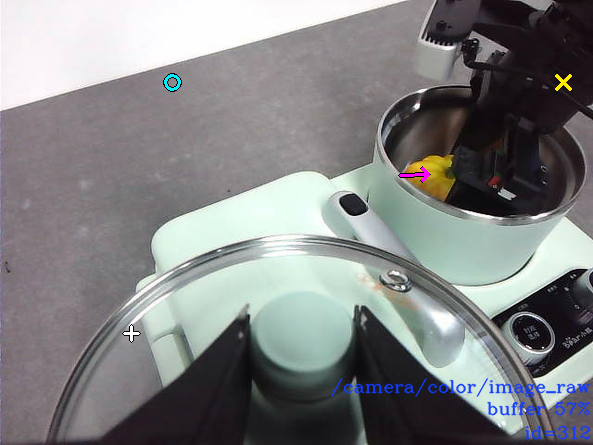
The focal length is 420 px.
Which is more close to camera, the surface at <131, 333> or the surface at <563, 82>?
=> surface at <131, 333>
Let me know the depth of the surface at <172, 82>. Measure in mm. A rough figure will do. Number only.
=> 622
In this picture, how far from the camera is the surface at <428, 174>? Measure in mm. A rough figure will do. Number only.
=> 350
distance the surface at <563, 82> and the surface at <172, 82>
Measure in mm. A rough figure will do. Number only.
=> 513
